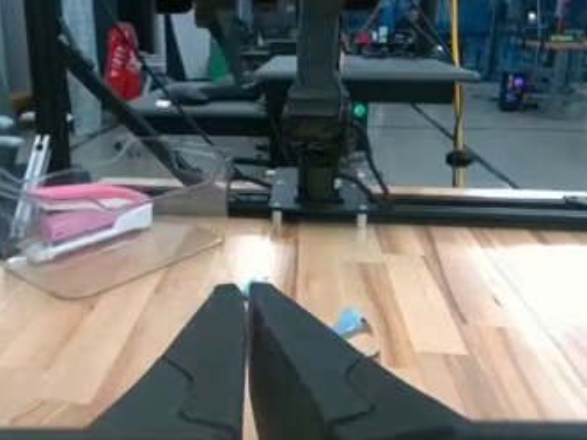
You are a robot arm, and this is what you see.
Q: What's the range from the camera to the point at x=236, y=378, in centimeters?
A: Estimated at 6.8 centimeters.
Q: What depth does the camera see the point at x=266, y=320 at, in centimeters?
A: Around 8.8 centimeters.
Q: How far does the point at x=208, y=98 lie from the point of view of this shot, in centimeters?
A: Looks like 136.8 centimeters.
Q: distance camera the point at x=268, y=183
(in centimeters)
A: That's 87.5 centimeters.
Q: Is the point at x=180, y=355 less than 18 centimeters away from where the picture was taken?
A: yes
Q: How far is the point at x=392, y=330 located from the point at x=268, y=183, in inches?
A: The distance is about 16.2 inches.
